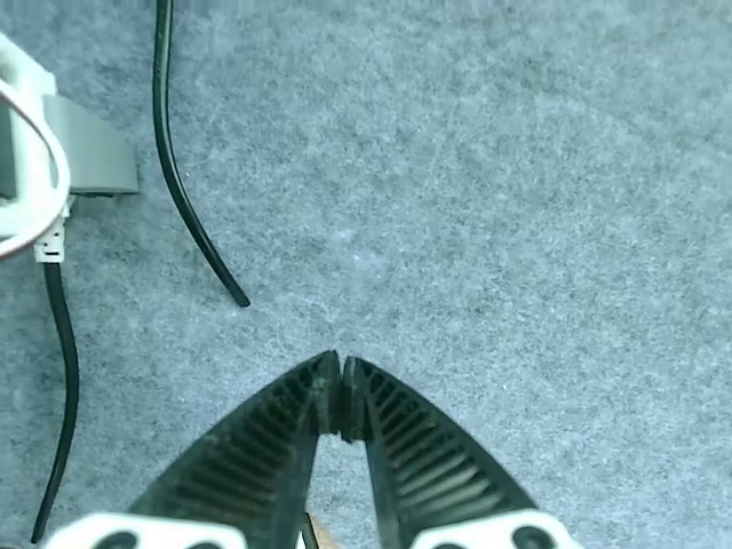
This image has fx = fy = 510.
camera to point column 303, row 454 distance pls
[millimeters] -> I'd estimate 100 millimeters.
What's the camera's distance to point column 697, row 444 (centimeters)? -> Roughly 24.8 centimeters from the viewpoint.
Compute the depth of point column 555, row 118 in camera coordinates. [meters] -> Maybe 0.207 meters.
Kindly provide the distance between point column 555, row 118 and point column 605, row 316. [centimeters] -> Around 8.9 centimeters.
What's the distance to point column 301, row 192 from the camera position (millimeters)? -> 202 millimeters, roughly.
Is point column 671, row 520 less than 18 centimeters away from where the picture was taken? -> No.
